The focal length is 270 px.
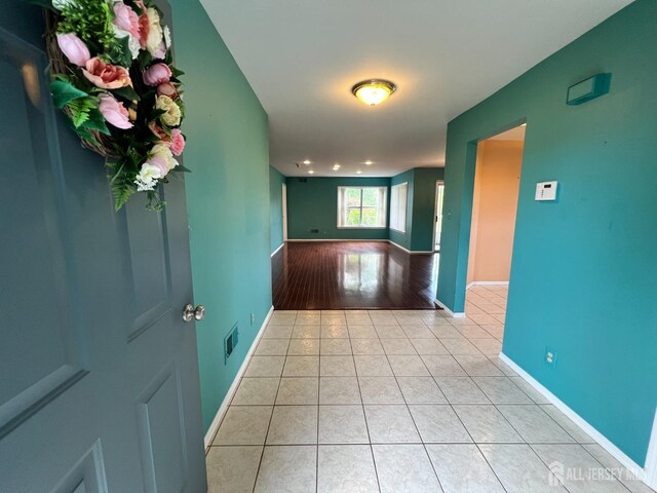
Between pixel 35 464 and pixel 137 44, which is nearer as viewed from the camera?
pixel 35 464

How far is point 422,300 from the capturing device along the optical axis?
390 cm

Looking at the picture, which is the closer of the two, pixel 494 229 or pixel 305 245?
pixel 494 229

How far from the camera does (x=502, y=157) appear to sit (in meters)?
4.17

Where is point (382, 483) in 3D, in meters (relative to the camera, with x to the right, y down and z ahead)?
(0.27, 1.18, 1.32)

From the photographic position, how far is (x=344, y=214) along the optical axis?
975 cm

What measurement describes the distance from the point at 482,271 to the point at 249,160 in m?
4.18

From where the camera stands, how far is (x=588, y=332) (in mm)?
1648

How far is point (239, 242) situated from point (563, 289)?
2.38m

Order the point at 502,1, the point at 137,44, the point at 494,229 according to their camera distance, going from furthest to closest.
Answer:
the point at 494,229, the point at 502,1, the point at 137,44

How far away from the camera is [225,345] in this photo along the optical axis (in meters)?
1.81

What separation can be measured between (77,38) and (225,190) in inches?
52.2

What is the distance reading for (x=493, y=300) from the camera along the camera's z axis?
12.9 ft

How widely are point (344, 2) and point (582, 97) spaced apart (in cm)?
154

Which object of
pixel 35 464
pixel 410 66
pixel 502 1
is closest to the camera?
pixel 35 464

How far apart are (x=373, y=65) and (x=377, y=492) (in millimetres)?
2667

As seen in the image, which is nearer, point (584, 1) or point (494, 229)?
point (584, 1)

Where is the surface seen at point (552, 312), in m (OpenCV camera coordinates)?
(1.62, 0.48, 1.92)

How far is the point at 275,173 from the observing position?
764cm

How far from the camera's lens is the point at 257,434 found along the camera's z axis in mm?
1597

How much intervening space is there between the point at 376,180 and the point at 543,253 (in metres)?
7.90

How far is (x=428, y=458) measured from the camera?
1.46m

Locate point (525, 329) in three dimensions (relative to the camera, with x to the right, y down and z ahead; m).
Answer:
(1.61, 0.68, 2.19)
